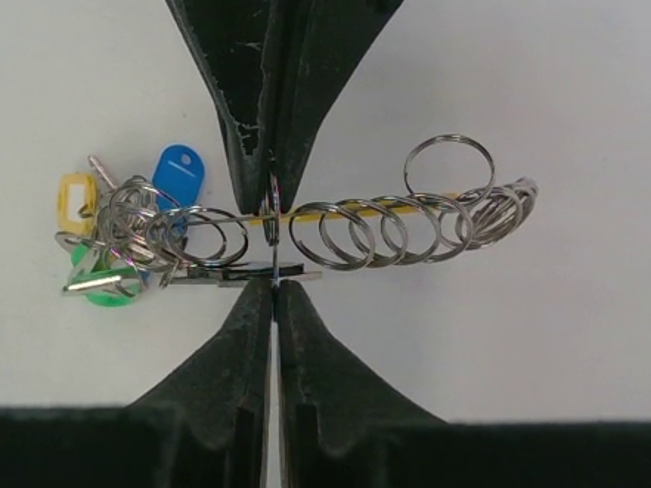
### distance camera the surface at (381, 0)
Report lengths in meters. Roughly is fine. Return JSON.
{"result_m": 0.10}

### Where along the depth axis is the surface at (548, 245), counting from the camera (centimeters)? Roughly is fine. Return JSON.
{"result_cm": 40}

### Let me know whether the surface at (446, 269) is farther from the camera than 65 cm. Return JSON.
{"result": false}

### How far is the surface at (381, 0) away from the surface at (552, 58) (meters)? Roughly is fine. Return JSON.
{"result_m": 0.34}

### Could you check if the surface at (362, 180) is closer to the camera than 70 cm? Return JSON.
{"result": true}

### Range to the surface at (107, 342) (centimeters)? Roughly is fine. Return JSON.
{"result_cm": 27}

